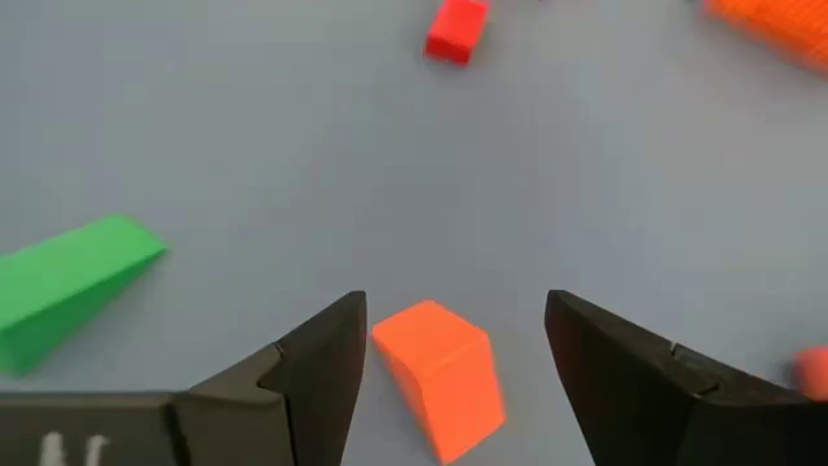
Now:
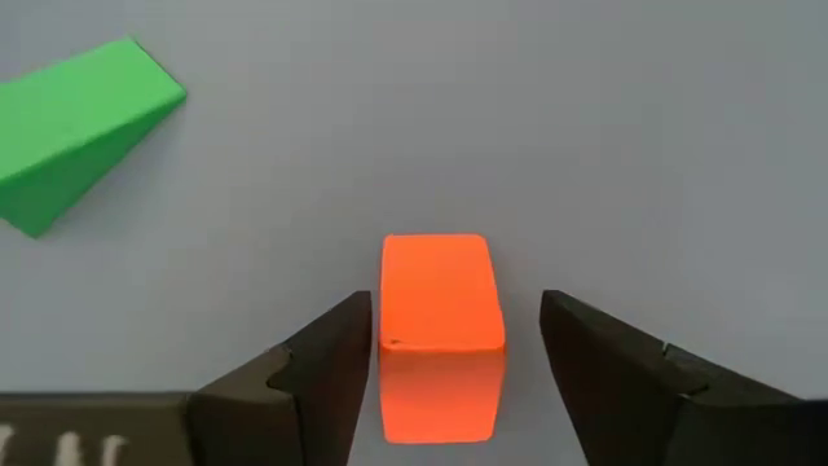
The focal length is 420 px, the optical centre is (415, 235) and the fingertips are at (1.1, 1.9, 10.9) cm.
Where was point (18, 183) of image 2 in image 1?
[18, 327]
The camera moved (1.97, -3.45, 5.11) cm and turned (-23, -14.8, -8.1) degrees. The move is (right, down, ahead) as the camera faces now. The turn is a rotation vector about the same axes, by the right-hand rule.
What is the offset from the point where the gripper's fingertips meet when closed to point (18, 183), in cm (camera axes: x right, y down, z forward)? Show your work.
Match in image 1: (18, 327)
Lens distortion: small
Corrected for the turn = (18, 327) rotated by (23, 14.8, 8.1) degrees = (185, 113)
Disparity in x = 185 - 18 = 167 px
Pixels from centre = 185 - 415 = -230 px
Depth = (focal length * move right - pixels from centre * move ahead) / disparity = (420 * 1.97 - (-230) * 5.11) / 167 = (827.4 - (-1175.3)) / 167 = 2002.7 / 167 = 12.0 cm
Right of the camera ~ -11.5 cm
Down from the camera ~ -1.5 cm
From the fingertips = (right, down, depth) - fingertips = (-11.5, -1.5, 12.0) - (1.1, 1.9, 10.9) = (-12.6, -3.4, 1.1) cm
If I closed now, would that point be between the fingertips? no
